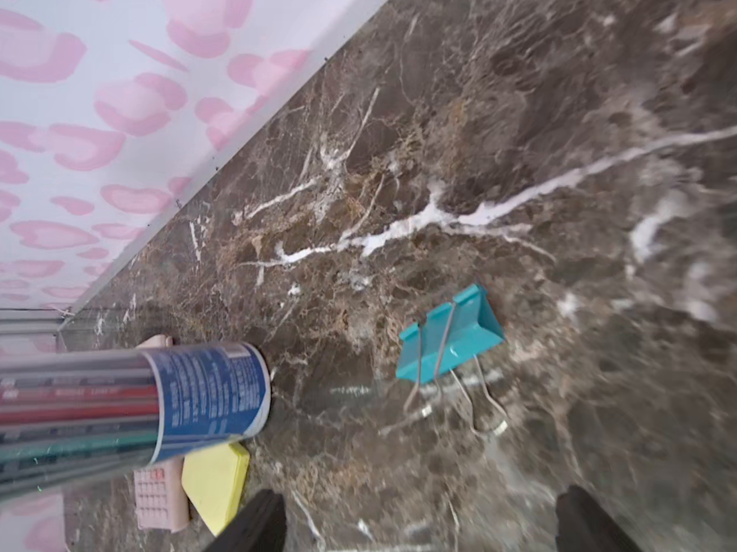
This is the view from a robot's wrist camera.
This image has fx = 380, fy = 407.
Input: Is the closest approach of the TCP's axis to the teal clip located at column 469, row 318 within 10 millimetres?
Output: No
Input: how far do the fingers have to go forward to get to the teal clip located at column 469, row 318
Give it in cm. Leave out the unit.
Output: 8.0
